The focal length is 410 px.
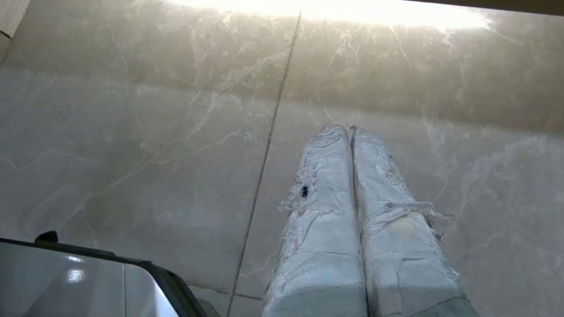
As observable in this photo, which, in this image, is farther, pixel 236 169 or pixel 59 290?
pixel 236 169

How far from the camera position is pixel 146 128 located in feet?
2.466

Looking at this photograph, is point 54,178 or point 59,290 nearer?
point 59,290

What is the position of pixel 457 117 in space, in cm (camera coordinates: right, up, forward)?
(29.2, 6.8, 66.5)

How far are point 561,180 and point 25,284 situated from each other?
72.0 cm

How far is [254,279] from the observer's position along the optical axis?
62.9 cm

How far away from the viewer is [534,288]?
559 millimetres

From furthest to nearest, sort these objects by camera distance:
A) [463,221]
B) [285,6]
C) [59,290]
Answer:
[285,6], [463,221], [59,290]

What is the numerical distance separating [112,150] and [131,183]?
0.077 m

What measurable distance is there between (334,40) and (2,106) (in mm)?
639

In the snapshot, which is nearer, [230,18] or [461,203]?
[461,203]

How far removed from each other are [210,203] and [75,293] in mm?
283

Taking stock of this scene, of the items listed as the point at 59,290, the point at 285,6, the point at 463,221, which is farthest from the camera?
the point at 285,6

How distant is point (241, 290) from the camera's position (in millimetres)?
627

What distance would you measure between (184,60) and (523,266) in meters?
0.671

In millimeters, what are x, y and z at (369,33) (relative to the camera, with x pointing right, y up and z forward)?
(160, 230, 747)

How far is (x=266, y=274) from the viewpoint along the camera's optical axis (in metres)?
0.631

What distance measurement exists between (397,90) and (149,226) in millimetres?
473

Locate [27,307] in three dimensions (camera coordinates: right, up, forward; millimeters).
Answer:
(-253, -149, 424)

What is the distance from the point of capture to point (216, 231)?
2.182 feet

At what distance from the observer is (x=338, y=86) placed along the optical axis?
28.28 inches

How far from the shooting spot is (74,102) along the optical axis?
0.796 meters

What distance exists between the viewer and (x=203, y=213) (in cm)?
67.9
